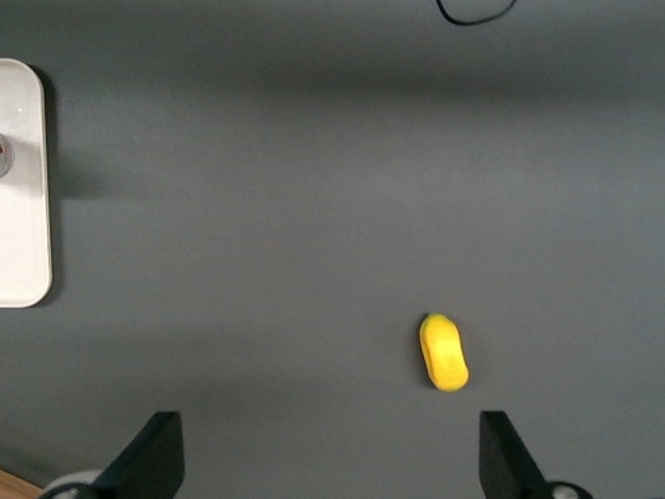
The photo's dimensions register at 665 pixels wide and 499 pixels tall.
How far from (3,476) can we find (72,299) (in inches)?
8.25

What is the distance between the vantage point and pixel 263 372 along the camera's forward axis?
0.581 metres

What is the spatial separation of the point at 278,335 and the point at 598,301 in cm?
37.4

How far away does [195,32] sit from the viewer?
55.0 cm

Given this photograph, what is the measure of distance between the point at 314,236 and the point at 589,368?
1.176 feet

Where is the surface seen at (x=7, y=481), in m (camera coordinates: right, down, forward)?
(-0.358, 0.255, 0.569)

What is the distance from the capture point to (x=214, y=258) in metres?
0.571

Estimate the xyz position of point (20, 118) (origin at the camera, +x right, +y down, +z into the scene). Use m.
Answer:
(-0.338, -0.142, 0.559)

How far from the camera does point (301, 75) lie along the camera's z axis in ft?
1.815

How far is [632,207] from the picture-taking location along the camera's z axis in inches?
22.15

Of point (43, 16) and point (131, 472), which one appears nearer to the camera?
point (131, 472)

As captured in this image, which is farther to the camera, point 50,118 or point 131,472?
point 50,118

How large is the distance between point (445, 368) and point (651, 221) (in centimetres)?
29.8

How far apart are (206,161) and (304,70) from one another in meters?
0.147

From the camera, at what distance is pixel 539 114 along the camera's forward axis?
55.4 centimetres

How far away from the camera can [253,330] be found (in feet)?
1.894

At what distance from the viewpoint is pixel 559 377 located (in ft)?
1.901

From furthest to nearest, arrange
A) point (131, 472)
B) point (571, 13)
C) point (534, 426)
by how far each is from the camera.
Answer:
point (534, 426), point (571, 13), point (131, 472)

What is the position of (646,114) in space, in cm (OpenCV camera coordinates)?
(35.7, -15.4, 55.4)

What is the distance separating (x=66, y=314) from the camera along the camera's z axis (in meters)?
0.578

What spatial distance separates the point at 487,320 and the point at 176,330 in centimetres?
35.5

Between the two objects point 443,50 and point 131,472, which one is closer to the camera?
point 131,472

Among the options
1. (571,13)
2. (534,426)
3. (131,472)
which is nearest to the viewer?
(131,472)
